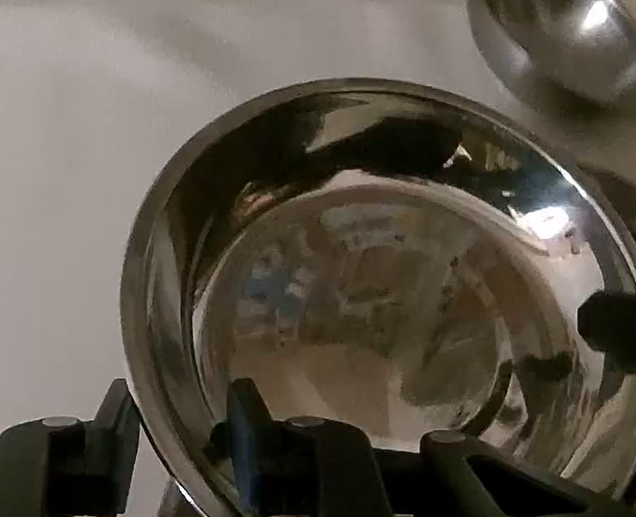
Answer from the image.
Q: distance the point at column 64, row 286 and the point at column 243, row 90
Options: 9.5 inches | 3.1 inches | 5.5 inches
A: 5.5 inches
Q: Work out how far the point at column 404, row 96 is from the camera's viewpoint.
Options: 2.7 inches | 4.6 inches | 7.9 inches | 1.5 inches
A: 7.9 inches
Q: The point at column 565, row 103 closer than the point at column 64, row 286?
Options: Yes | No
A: No
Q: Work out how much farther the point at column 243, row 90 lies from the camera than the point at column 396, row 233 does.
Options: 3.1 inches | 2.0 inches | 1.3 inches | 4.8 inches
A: 4.8 inches
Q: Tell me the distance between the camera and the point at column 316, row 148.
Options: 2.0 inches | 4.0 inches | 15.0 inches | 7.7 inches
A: 7.7 inches
